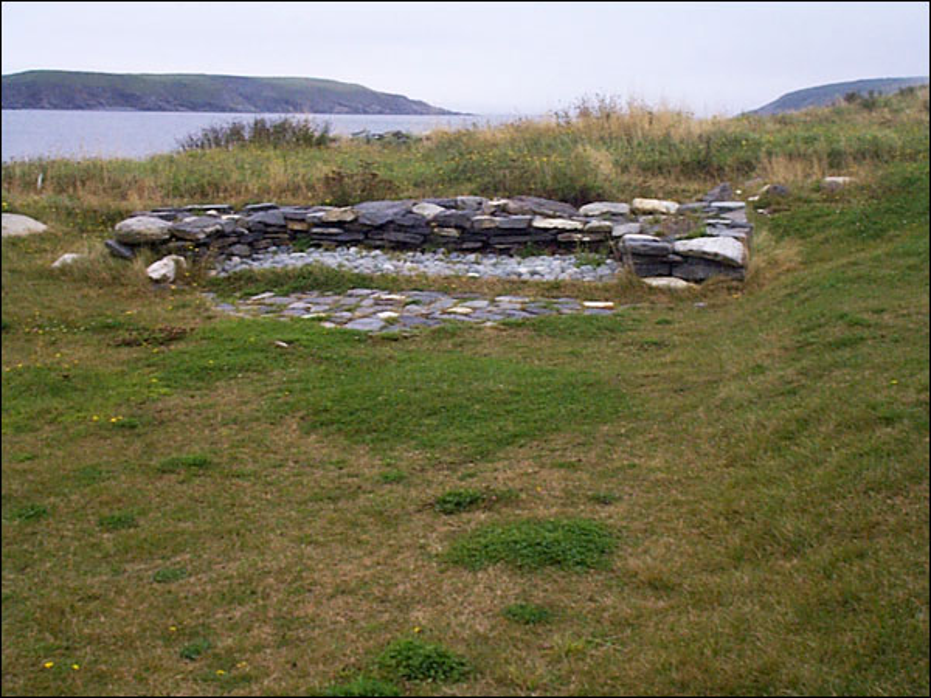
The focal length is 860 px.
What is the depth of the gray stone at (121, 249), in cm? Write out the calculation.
Opposite edges: (103, 243), (133, 257)
Physical size ≈ 36.6 cm
Size in the image = √((133 - 103)² + (257 - 243)²) = 33 px
Depth = focal length · physical size / size in the image = 860 · 36.6 / 33 = 953.8 cm
